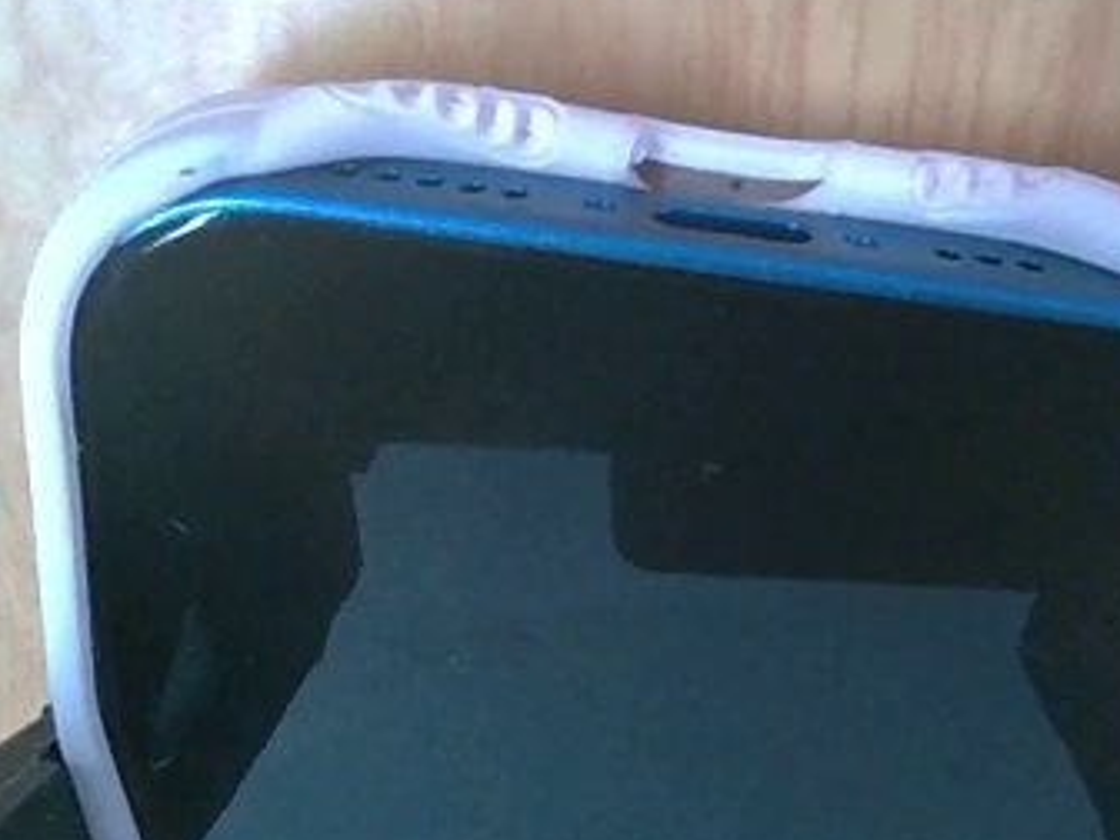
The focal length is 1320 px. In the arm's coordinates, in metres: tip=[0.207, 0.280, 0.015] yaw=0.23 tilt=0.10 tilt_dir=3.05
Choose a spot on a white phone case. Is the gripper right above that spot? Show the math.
White phone case: at (275, 128)
Where the gripper would land: (632, 781)
Error right in the image ≈ -0.019 m
Error up in the image ≈ 0.049 m
Image right, in the arm's axes = (cos(yaw), sin(yaw)) = (cos(0.23), sin(0.23)) = (0.974, 0.228)
Image up, in the arm's axes = (-sin(yaw), cos(yaw)) = (-0.228, 0.974)
Move = error right × image right + error up × image up = -0.019 × (0.974, 0.228) + 0.049 × (-0.228, 0.974) = (-0.030, 0.043) m
Target = tip + move = (0.207, 0.280) + (-0.030, 0.043) = (0.177, 0.323) m
Distance to move = √((-0.030)² + 0.043²) = 0.052 m
Lined up (within 0.02 m)? 0.052 ≥ 0.02, so no
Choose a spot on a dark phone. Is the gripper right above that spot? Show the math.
Dark phone: at (675, 635)
Where the gripper would land: (632, 781)
Error right in the image ≈ 0.003 m
Error up in the image ≈ 0.017 m
Image right, in the arm's axes = (cos(yaw), sin(yaw)) = (cos(0.23), sin(0.23)) = (0.974, 0.228)
Image up, in the arm's axes = (-sin(yaw), cos(yaw)) = (-0.228, 0.974)
Move = error right × image right + error up × image up = 0.003 × (0.974, 0.228) + 0.017 × (-0.228, 0.974) = (-0.001, 0.017) m
Target = tip + move = (0.207, 0.280) + (-0.001, 0.017) = (0.206, 0.297) m
Distance to move = √((-0.001)² + 0.017²) = 0.017 m
Lined up (within 0.02 m)? 0.017 < 0.02, so yes
